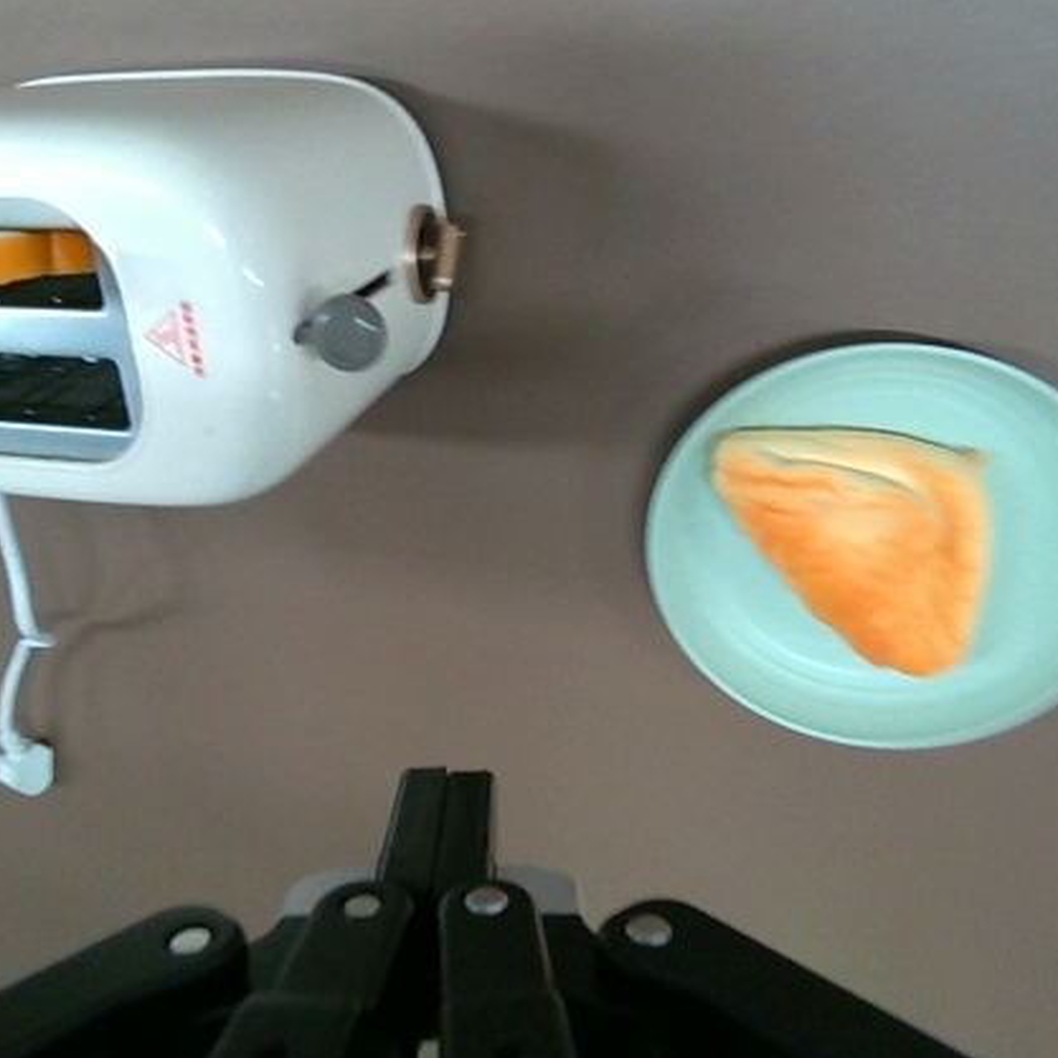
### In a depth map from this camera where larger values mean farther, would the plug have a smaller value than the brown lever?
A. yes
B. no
B.

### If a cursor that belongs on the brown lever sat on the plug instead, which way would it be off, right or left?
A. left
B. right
A.

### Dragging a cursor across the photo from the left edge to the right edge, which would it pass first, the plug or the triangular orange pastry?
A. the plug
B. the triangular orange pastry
A.

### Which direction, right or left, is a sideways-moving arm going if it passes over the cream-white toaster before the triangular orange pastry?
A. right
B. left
A.

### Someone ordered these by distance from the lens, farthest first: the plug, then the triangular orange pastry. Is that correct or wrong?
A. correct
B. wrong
A.

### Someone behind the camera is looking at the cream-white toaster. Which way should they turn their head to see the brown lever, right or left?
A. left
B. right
B.

